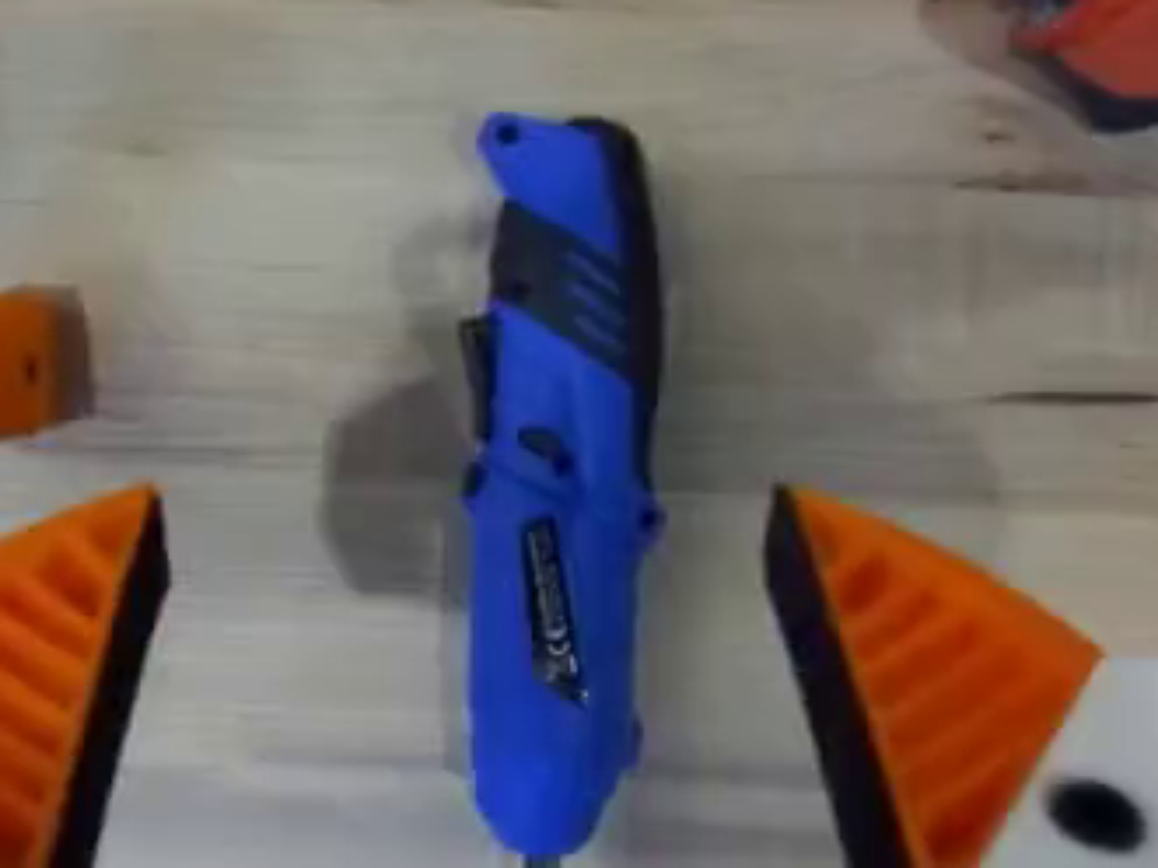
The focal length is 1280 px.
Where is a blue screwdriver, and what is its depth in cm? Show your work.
Location: (568, 330)
Endpoints: (561, 124), (561, 859)
Span in pixels = 859 - 124 = 735 px
Real span ≈ 19.9 cm
Depth = focal length * real span / span in pixels = 1280 * 19.9 / 735 = 34.7 cm
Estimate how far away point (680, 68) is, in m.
0.364
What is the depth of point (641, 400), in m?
0.344
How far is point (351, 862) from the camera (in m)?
0.395
